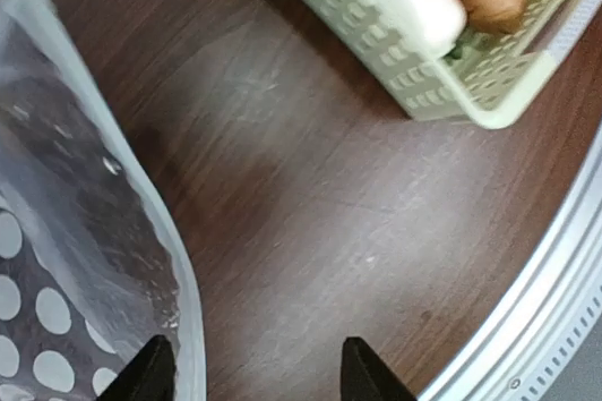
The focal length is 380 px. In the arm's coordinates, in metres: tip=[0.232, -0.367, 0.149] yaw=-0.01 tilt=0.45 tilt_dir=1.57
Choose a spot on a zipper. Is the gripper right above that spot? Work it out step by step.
Zipper: at (191, 320)
Spot straight below the gripper: (257, 249)
Offset right in the picture ≈ -0.043 m
Offset up in the picture ≈ -0.048 m
Picture right, in the arm's axes = (cos(yaw), sin(yaw)) = (cos(-0.01), sin(-0.01)) = (1.000, -0.010)
Picture up, in the arm's axes = (-sin(yaw), cos(yaw)) = (0.010, 1.000)
Move = offset right · picture right + offset up · picture up = -0.043 · (1.000, -0.010) + (-0.048) · (0.010, 1.000) = (-0.043, -0.048) m
New position = tip + move = (0.232, -0.367) + (-0.043, -0.048) = (0.189, -0.415) m
Length of the move = √((-0.043)² + (-0.048)²) = 0.064 m
Lined up (within 0.02 m)? 0.064 ≥ 0.02, so no
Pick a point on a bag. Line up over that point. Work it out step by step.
Bag: at (28, 249)
Spot straight below the gripper: (257, 249)
Offset right in the picture ≈ -0.159 m
Offset up in the picture ≈ -0.008 m
Picture right, in the arm's axes = (cos(yaw), sin(yaw)) = (cos(-0.01), sin(-0.01)) = (1.000, -0.010)
Picture up, in the arm's axes = (-sin(yaw), cos(yaw)) = (0.010, 1.000)
Move = offset right · picture right + offset up · picture up = -0.159 · (1.000, -0.010) + (-0.008) · (0.010, 1.000) = (-0.159, -0.006) m
New position = tip + move = (0.232, -0.367) + (-0.159, -0.006) = (0.073, -0.373) m
Length of the move = √((-0.159)² + (-0.006)²) = 0.159 m
Lined up before the move (within 0.02 m)? 0.159 ≥ 0.02, so no
